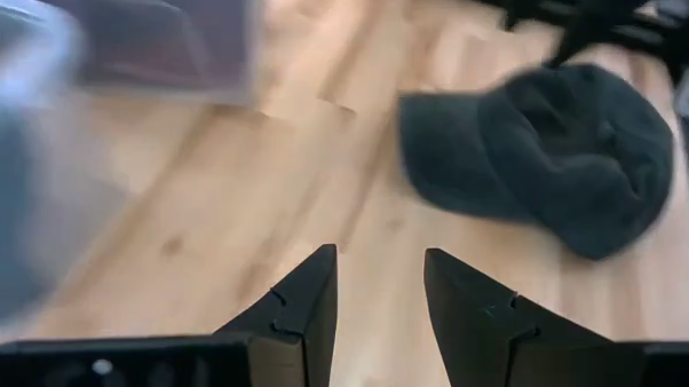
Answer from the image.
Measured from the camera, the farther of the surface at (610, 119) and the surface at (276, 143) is the surface at (276, 143).
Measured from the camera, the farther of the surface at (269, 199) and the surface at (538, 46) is the surface at (538, 46).
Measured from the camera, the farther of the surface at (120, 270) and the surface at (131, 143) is the surface at (131, 143).
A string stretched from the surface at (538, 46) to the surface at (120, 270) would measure 630 mm.
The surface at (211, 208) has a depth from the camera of 349 mm.
